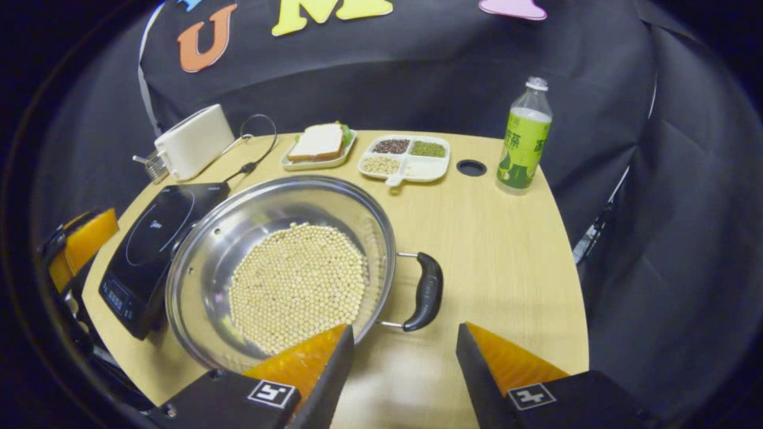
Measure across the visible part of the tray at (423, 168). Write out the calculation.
Actual size ~ 16.9 cm
Edges: (359, 160), (449, 160)
Size in the image = 449 - 359 = 90 px
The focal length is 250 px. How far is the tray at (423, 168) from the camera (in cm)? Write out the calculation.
Distance from the camera = focal length * actual size / size in the image = 250 * 16.9 / 90 = 46.9 cm
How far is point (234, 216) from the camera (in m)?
0.287
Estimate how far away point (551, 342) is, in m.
0.217
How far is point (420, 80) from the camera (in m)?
0.548
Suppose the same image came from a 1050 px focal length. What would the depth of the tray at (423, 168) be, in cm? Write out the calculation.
Distance from the camera = focal length * actual size / size in the image = 1050 * 16.9 / 90 = 197.2 cm
